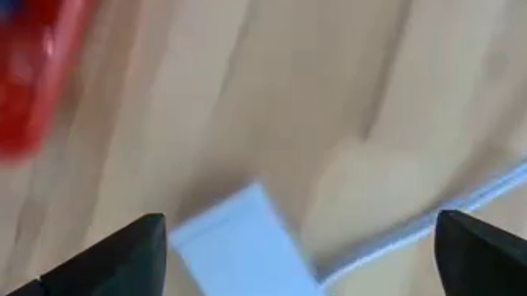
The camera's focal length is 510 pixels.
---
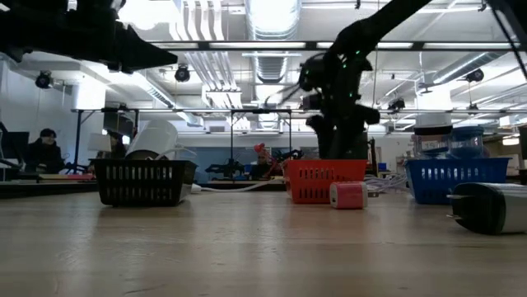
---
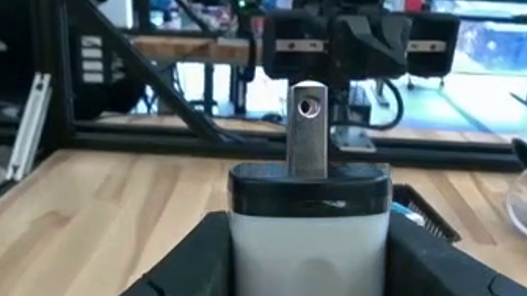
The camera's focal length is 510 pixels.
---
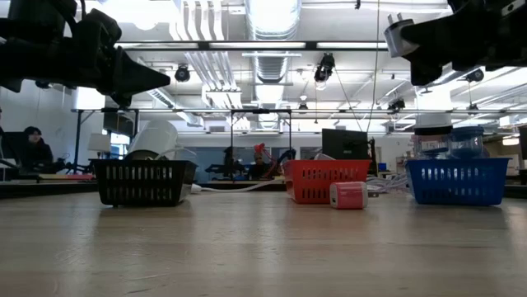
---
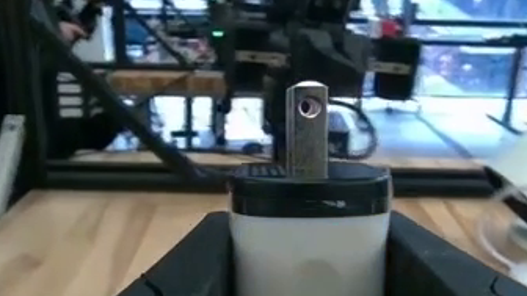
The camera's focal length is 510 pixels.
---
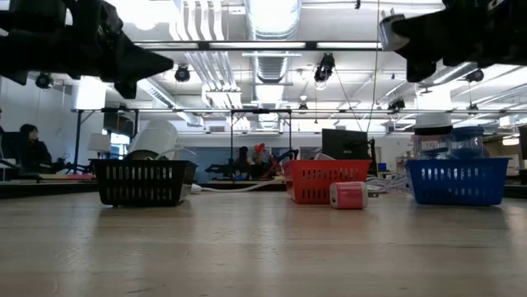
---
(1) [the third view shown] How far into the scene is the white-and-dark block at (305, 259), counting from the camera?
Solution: 94mm
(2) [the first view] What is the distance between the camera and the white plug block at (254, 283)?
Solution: 177mm
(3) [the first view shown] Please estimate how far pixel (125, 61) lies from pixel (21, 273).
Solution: 85mm
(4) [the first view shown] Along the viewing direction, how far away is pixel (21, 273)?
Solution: 183mm
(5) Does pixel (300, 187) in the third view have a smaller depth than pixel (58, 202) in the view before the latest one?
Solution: yes
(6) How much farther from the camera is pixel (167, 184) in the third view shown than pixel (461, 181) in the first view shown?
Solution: 428mm
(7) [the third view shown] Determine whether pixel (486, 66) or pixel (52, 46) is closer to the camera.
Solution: pixel (52, 46)
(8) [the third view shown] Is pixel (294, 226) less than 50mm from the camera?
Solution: no
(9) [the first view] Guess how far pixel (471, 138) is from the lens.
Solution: 198mm
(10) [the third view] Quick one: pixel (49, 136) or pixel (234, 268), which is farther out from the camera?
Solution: pixel (49, 136)
